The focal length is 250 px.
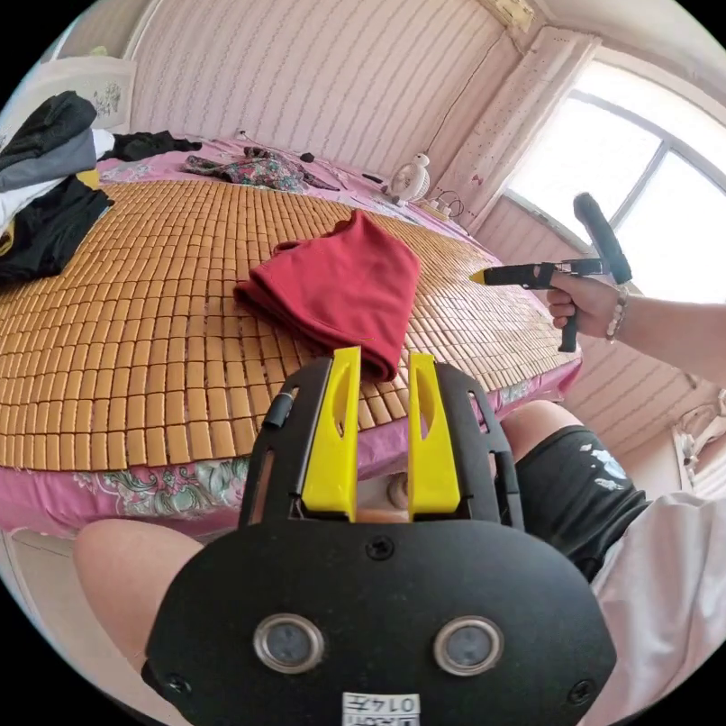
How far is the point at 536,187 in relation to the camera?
1440 mm

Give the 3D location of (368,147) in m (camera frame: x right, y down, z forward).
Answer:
(0.003, -1.700, 1.562)

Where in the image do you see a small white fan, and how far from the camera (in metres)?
(409, 178), 1.106 metres

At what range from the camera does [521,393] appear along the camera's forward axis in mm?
542

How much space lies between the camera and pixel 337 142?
146.6 centimetres

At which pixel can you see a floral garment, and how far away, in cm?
(251, 169), 65.8 cm

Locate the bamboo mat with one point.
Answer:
(134, 313)

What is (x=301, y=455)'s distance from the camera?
75mm

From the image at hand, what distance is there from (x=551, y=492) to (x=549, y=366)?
50.3cm

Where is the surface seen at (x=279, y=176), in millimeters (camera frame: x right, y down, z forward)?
(-313, -650, 725)

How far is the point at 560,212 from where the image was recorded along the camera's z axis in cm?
134.3

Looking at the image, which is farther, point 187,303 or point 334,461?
point 187,303

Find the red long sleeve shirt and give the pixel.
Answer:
(341, 286)

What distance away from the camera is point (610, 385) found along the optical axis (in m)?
1.125

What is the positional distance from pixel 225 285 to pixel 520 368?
0.645 metres

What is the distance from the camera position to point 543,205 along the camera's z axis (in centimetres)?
144.1

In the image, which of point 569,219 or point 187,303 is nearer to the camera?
point 187,303

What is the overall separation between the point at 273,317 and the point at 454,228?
4.537 ft

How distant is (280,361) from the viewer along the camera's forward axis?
319 millimetres

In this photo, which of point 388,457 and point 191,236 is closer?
point 388,457

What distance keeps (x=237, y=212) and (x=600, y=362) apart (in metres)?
1.998
